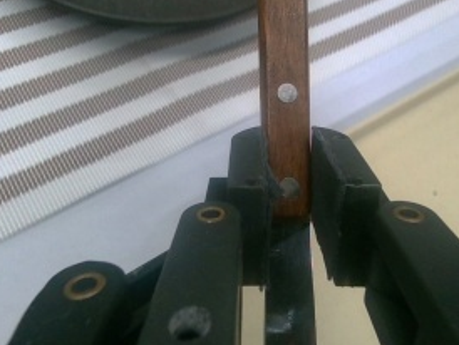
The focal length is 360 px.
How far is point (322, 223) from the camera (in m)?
0.090
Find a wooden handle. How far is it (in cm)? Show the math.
Location: (278, 101)
Opposite edges: (261, 85), (307, 84)
Apparent size = √((307 - 261)² + (85 - 84)²) = 46 px
Real size ≈ 1.2 cm
Distance = focal length · real size / apparent size = 360 · 1.2 / 46 = 9.4 cm
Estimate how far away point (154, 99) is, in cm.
19.0
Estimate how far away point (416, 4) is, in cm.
25.8
